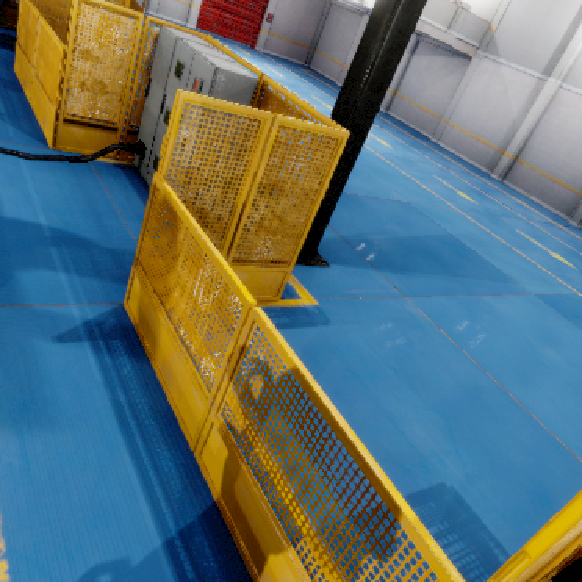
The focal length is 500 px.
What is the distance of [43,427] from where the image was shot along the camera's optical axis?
12.1 feet

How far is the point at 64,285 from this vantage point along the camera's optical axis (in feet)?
16.9

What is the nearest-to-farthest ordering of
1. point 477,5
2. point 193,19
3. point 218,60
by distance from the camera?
point 218,60
point 477,5
point 193,19

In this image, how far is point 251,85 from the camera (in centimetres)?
655

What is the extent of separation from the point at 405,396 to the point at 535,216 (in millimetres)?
14409

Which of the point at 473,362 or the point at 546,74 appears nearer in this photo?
the point at 473,362

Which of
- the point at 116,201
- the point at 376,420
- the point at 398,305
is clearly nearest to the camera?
the point at 376,420

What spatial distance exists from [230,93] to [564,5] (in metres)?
18.9

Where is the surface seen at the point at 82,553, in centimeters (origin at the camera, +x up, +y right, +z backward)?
(-163, -130, -306)

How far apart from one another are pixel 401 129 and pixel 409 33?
59.8 ft

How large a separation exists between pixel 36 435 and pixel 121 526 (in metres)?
0.95

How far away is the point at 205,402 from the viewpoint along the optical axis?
3.80 metres

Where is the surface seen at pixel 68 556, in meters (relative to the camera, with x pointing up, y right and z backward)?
(-1.63, -1.37, -3.01)

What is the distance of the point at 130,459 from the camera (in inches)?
147

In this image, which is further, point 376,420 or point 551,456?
point 551,456

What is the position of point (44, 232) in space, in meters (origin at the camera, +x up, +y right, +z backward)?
(0.68, -2.89, -5.84)

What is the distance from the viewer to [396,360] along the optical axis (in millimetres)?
6305

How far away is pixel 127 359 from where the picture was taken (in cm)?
460

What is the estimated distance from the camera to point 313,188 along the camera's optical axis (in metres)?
5.66

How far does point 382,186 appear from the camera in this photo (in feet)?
43.8

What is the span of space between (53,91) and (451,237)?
8.61m

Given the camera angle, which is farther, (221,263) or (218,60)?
(218,60)

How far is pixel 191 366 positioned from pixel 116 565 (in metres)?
1.49
